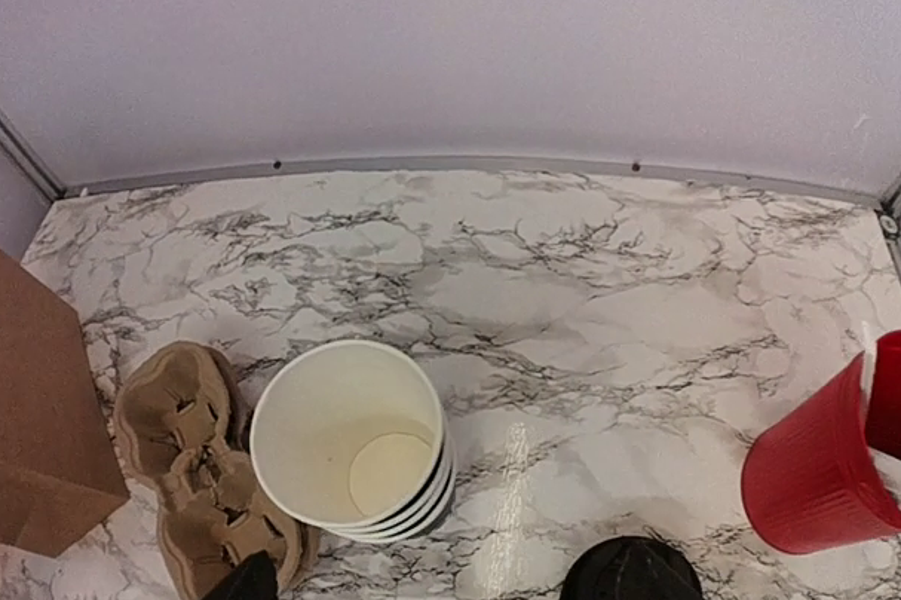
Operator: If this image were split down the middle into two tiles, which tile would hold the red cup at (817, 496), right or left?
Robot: Right
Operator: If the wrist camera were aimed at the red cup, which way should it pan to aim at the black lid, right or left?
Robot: Left
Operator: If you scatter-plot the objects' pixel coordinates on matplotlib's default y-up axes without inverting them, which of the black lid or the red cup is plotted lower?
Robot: The red cup
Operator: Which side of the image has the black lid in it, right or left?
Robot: Right
